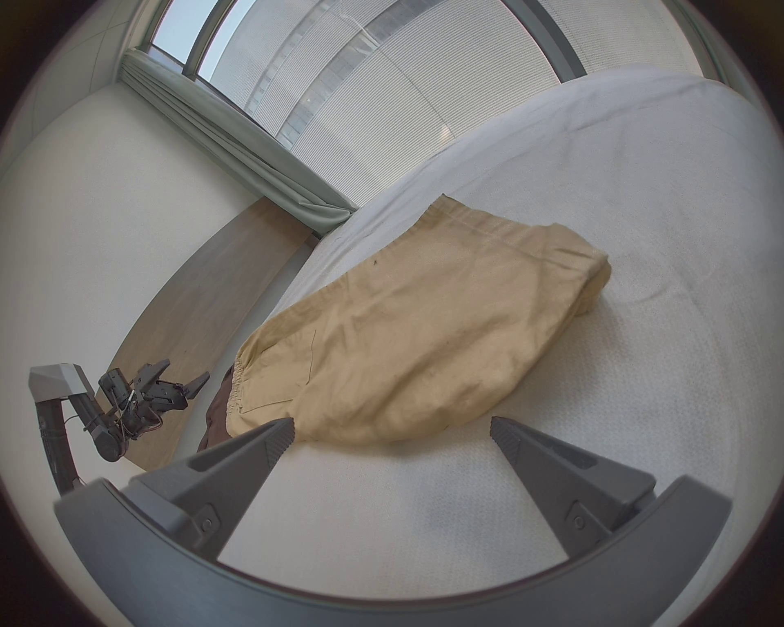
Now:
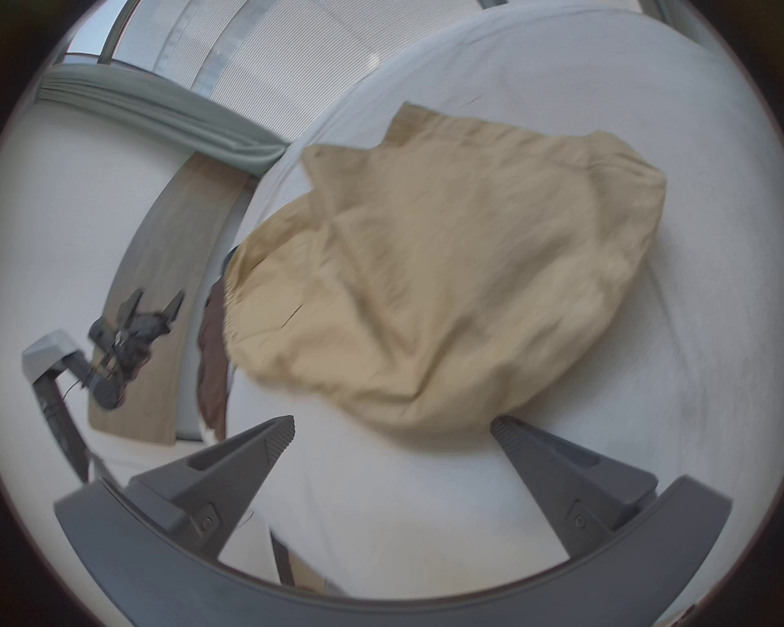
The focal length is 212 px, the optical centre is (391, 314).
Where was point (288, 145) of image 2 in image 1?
[354, 210]
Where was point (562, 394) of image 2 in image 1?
moved
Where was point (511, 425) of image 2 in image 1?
on the gripper
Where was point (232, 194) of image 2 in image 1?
[291, 247]
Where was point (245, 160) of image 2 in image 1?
[310, 217]
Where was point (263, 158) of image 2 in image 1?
[328, 220]
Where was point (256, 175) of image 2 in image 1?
[318, 234]
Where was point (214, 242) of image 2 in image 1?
[261, 293]
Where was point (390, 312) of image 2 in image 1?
moved
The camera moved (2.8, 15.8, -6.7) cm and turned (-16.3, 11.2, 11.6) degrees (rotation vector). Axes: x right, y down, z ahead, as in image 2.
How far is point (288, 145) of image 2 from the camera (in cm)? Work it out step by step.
Match in image 1: (354, 210)
Lens distortion: too large to triangulate
Depth by eye ≈ 92.5 cm
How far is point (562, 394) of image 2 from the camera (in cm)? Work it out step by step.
Match in image 1: it moved, so can't triangulate
Depth by eye ≈ 7.2 cm
